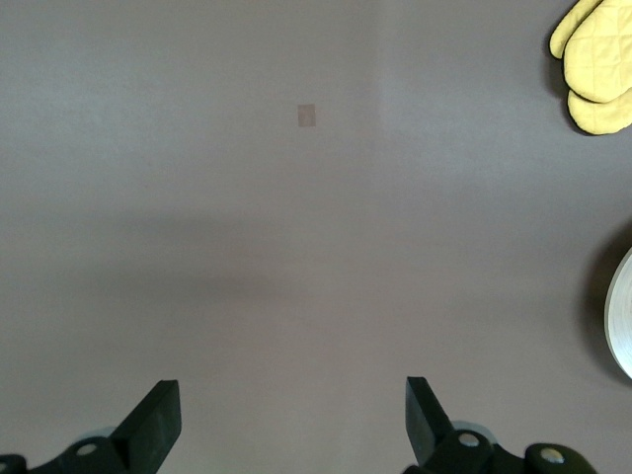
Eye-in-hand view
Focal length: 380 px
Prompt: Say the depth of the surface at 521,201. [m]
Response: 0.538 m

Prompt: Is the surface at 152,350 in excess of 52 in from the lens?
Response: no

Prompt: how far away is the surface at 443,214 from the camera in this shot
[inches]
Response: 21.4 in

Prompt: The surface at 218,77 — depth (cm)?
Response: 51.8 cm

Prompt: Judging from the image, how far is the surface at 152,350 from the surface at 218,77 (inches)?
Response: 16.5 in

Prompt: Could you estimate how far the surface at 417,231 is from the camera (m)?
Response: 0.550 m

